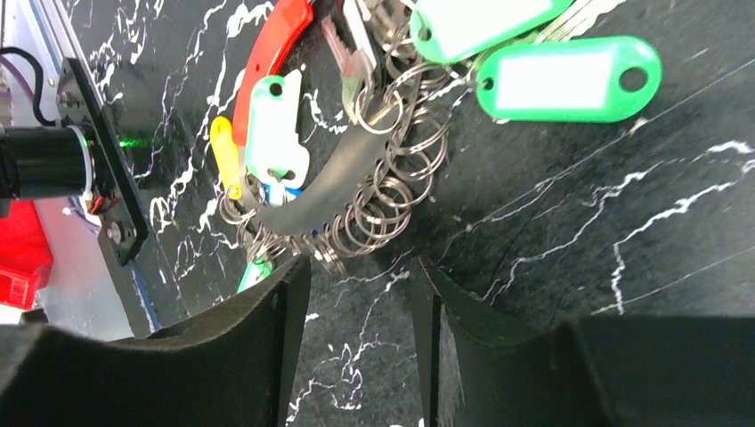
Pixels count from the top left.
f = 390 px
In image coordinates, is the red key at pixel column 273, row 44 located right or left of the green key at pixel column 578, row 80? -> Left
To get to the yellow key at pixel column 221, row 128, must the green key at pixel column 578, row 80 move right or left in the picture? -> Left
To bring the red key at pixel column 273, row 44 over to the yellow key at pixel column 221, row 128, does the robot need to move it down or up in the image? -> Down
